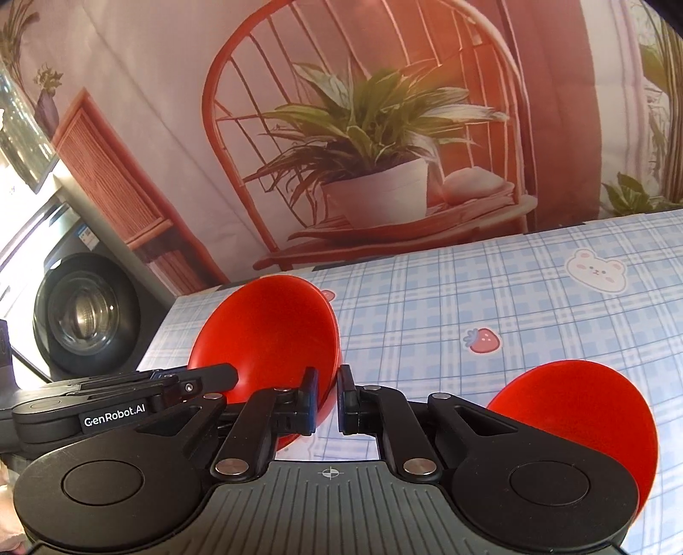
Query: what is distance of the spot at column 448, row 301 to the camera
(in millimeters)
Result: 289 millimeters
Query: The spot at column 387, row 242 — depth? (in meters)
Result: 0.465 meters
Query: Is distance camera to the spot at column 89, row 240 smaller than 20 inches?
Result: No
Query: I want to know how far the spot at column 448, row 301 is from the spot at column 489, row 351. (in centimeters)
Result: 7.0 centimeters
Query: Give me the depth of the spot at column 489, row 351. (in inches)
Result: 9.2 inches
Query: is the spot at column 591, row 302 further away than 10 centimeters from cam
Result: Yes
